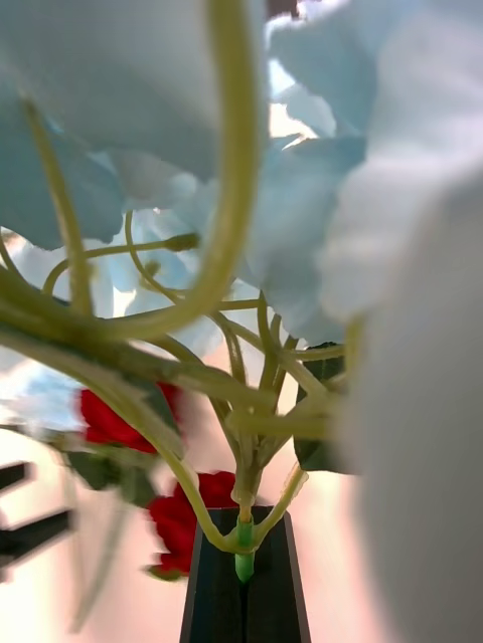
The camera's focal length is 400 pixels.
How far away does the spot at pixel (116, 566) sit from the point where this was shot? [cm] Depth: 40.6 cm.
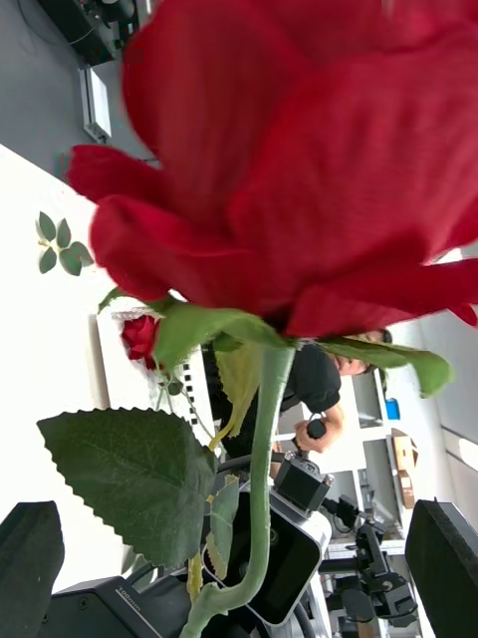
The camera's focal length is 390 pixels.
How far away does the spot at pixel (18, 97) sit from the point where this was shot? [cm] Depth: 174.7 cm.
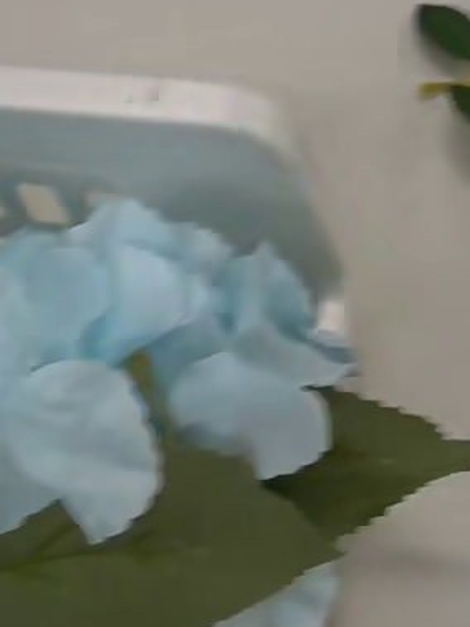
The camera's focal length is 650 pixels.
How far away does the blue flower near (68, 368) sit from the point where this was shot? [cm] Depth: 13.8 cm.
